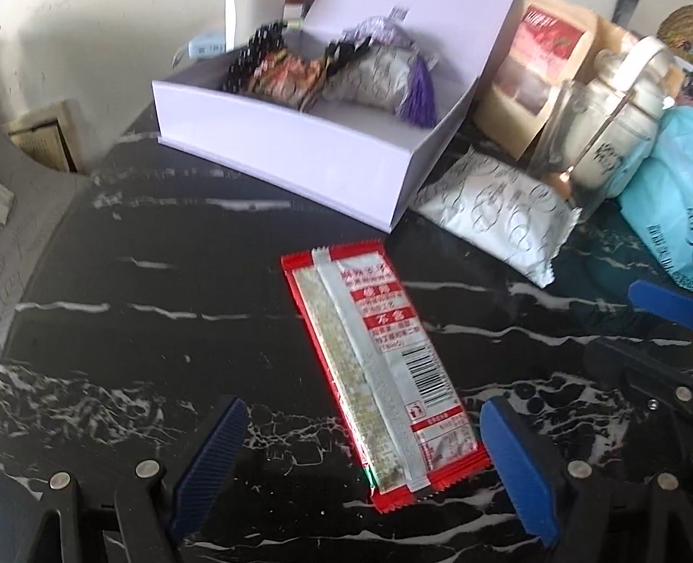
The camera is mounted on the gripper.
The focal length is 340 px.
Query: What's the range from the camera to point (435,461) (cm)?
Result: 13.1
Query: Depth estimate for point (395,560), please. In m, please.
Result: 0.110
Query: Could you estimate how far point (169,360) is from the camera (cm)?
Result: 15.2
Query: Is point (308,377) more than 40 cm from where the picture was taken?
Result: No
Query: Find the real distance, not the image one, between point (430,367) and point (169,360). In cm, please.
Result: 12.9
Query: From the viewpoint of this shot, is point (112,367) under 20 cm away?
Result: Yes
